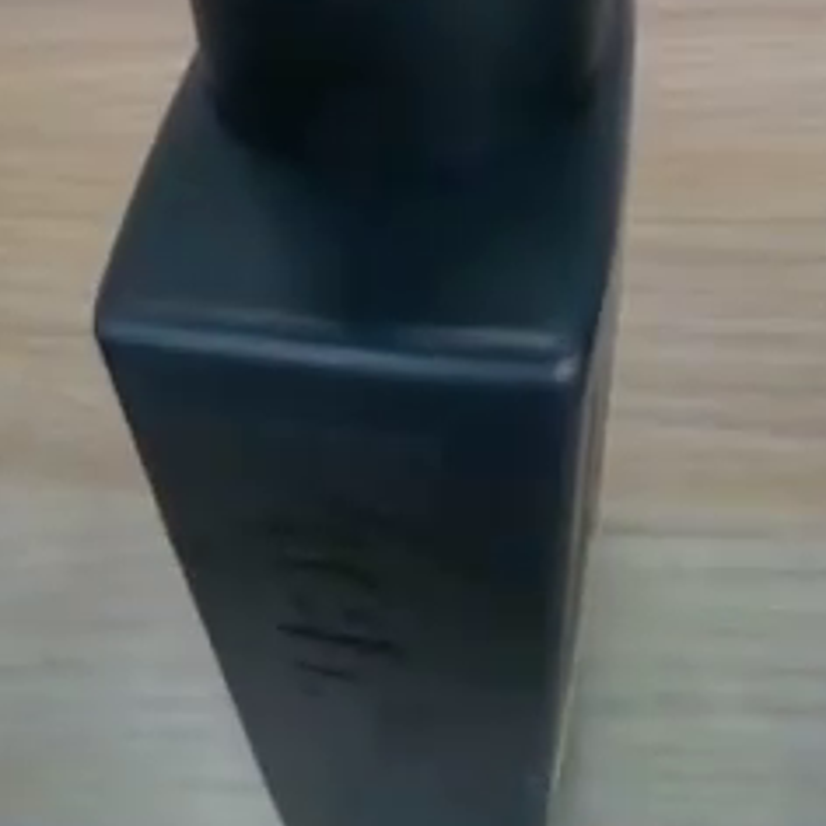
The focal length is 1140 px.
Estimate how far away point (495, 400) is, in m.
0.074
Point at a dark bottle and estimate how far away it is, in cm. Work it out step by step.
Location: (358, 292)
Edge pixels: (124, 227), (613, 245)
Span in the image = sqrt((613 - 124)^2 + (245 - 227)^2) = 489 px
Real span ≈ 3.5 cm
Depth = focal length * real span / span in the image = 1140 * 3.5 / 489 = 8.2 cm
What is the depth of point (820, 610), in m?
0.174
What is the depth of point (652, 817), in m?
0.154
